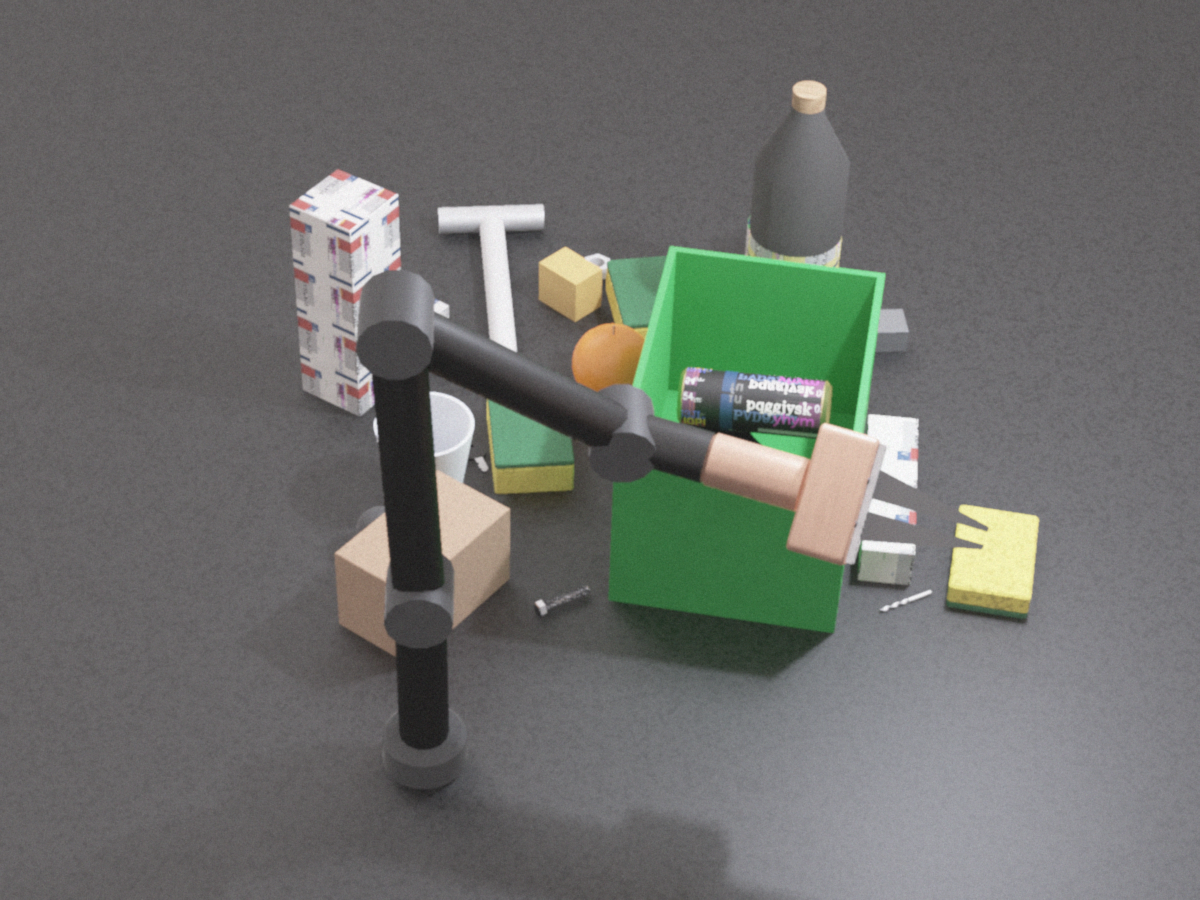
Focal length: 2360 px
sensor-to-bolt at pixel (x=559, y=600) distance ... 2.1 meters.
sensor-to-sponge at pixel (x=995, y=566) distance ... 2.1 meters.
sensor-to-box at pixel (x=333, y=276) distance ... 2.2 meters.
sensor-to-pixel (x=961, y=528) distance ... 2.1 meters.
